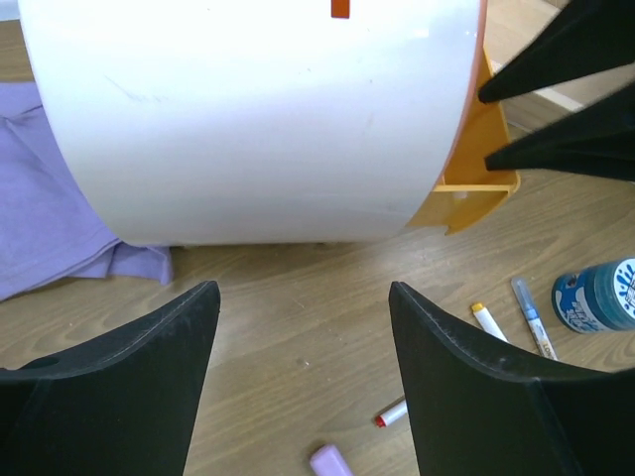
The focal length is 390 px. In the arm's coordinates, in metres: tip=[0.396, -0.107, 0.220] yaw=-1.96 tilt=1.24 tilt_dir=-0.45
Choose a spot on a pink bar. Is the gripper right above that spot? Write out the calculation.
Pink bar: at (327, 461)
Going straight down, the gripper lands at: (268, 344)
Gap right in the picture ≈ 0.049 m
Gap up in the picture ≈ -0.089 m
Picture right, in the arm's axes = (cos(yaw), sin(yaw)) = (cos(-1.96), sin(-1.96)) = (-0.379, -0.925)
Picture up, in the arm's axes = (-sin(yaw), cos(yaw)) = (0.925, -0.379)
Move = gap right × picture right + gap up × picture up = 0.049 × (-0.379, -0.925) + (-0.089) × (0.925, -0.379) = (-0.101, -0.012) m
New position = tip + move = (0.396, -0.107) + (-0.101, -0.012) = (0.295, -0.119) m
Distance to move = √((-0.101)² + (-0.012)²) = 0.102 m
Lined up (within 0.02 m)? 0.102 ≥ 0.02, so no
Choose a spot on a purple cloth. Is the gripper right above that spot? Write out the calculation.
Purple cloth: at (54, 238)
Going straight down, the gripper lands at: (268, 344)
Gap right in the picture ≈ -0.169 m
Gap up in the picture ≈ 0.071 m
Picture right, in the arm's axes = (cos(yaw), sin(yaw)) = (cos(-1.96), sin(-1.96)) = (-0.379, -0.925)
Picture up, in the arm's axes = (-sin(yaw), cos(yaw)) = (0.925, -0.379)
Move = gap right × picture right + gap up × picture up = -0.169 × (-0.379, -0.925) + 0.071 × (0.925, -0.379) = (0.130, 0.129) m
New position = tip + move = (0.396, -0.107) + (0.130, 0.129) = (0.526, 0.022) m
Distance to move = √(0.130² + 0.129²) = 0.183 m
Lined up (within 0.02 m)? 0.183 ≥ 0.02, so no
